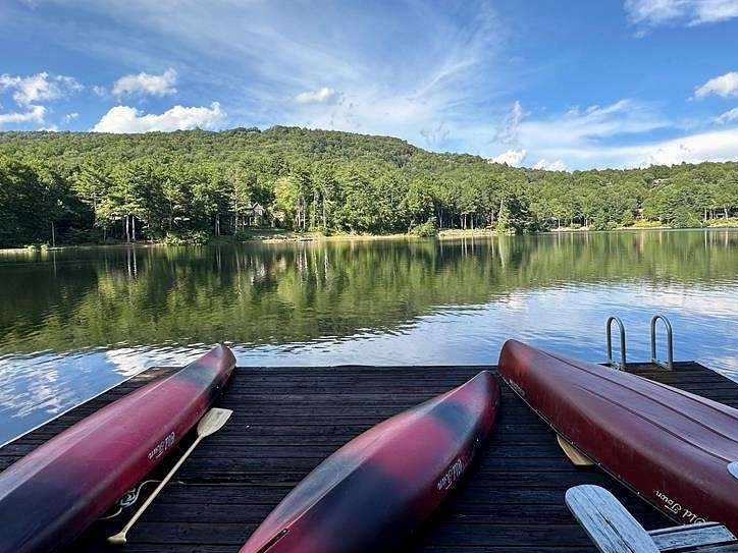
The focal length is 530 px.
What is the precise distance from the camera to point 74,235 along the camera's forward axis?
68058 millimetres

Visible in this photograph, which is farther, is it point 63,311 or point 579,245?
point 579,245

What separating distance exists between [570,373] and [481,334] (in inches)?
342

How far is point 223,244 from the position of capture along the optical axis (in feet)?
225

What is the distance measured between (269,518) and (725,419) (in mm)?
3657

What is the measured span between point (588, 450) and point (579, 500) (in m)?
2.62

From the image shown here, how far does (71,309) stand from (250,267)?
1645 cm

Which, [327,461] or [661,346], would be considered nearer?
[327,461]

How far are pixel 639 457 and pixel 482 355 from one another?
26.6ft

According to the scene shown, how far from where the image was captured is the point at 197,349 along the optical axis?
13.5m

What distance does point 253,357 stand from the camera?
12.4m

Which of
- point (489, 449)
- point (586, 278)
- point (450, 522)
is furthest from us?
point (586, 278)

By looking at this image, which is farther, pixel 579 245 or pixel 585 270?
pixel 579 245

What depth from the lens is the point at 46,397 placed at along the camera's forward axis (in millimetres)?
10219

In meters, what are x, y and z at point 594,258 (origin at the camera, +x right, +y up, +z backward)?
(16.70, 1.36, -37.65)

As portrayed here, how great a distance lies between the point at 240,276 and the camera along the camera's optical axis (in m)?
30.2

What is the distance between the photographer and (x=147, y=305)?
20601 mm

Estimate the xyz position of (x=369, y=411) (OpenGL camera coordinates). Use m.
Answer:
(0.02, -1.50, -5.96)

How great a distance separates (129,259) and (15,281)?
654 inches

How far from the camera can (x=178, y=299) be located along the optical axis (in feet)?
71.5

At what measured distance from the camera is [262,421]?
5.83 m

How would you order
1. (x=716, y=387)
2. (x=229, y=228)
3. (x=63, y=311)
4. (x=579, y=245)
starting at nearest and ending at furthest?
(x=716, y=387)
(x=63, y=311)
(x=579, y=245)
(x=229, y=228)

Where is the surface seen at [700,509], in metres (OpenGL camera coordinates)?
(2.11, -1.48, -3.29)
